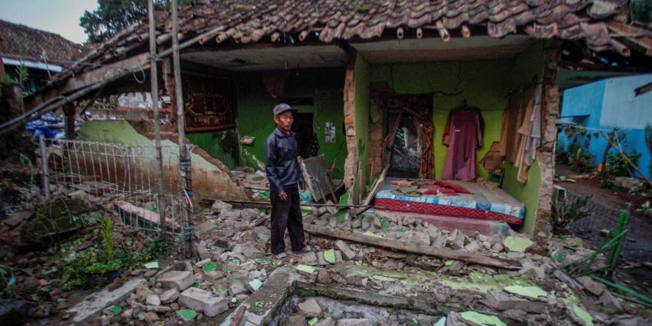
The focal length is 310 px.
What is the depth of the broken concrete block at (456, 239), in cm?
512.5
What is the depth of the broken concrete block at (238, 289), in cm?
377.9
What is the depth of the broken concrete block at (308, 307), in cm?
373.6
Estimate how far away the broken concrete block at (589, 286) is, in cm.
392.1
